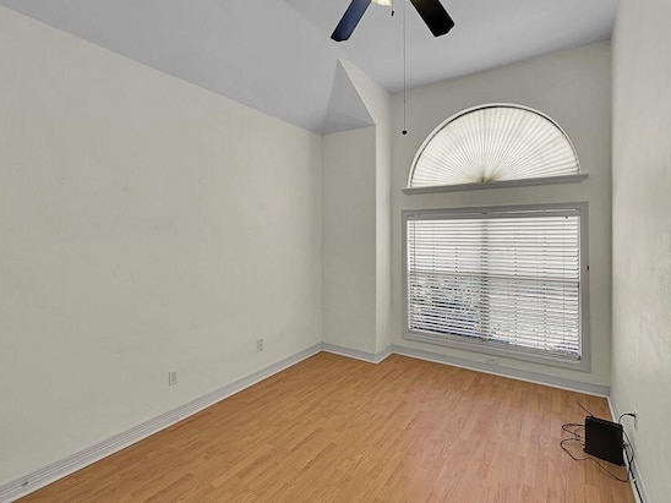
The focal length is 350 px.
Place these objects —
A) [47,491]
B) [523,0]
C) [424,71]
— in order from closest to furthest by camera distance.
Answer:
[47,491], [523,0], [424,71]

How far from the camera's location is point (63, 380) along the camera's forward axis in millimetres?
2201

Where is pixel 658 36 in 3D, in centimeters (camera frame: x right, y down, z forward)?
(146, -97, 151)

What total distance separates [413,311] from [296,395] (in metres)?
1.74

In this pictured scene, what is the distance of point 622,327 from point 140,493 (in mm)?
3346

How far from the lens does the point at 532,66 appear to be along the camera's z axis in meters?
3.41

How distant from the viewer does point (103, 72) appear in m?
2.37

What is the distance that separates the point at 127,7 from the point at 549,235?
388 cm

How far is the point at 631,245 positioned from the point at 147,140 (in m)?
3.41

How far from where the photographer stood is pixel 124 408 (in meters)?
2.50

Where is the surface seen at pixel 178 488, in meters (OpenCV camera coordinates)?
(-0.93, 1.41, 2.08)

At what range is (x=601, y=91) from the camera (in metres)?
3.08

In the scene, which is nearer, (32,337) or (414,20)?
(32,337)

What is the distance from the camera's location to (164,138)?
2731mm

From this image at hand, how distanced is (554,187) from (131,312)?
151 inches

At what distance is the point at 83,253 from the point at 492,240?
3.61 m

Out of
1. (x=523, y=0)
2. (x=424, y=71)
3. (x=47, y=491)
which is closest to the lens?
(x=47, y=491)

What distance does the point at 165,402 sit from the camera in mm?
2755

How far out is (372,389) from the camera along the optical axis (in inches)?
132

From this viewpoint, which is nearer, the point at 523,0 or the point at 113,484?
the point at 113,484

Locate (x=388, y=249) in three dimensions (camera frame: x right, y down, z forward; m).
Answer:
(0.67, -0.03, 4.28)

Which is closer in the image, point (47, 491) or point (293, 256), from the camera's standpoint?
point (47, 491)

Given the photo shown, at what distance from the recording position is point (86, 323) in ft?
7.55
